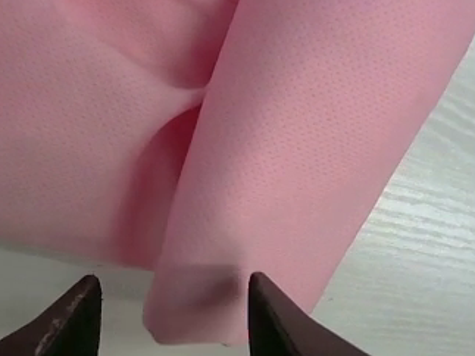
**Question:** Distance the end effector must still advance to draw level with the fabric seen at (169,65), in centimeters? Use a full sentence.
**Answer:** In the pointing direction, the distance still to close between the jaws and the fabric seen at (169,65) is 5 centimetres.

